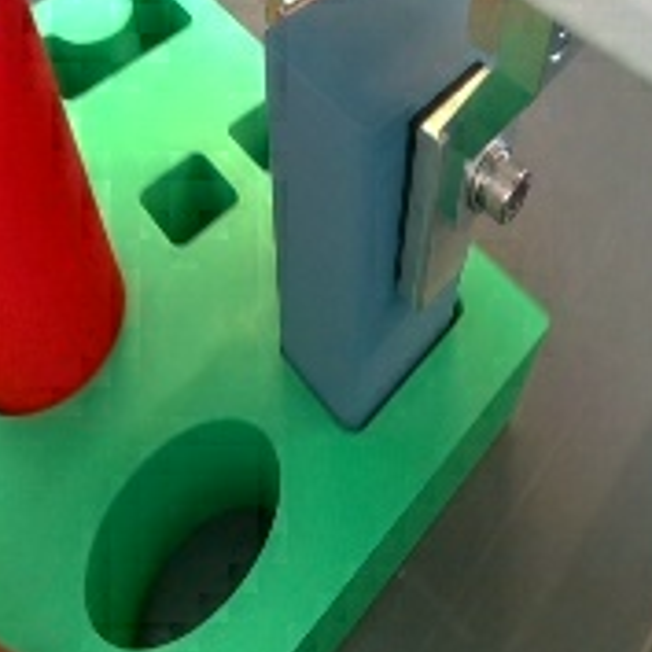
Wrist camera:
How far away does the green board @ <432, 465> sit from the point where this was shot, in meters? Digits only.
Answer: 0.166
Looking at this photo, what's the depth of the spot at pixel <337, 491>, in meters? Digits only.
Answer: 0.157
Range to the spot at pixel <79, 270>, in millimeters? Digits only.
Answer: 150
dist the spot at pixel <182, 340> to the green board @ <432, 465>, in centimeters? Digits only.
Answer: 7.9
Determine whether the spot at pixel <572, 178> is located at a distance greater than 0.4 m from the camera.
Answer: Nope
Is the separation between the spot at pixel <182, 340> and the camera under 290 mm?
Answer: Yep
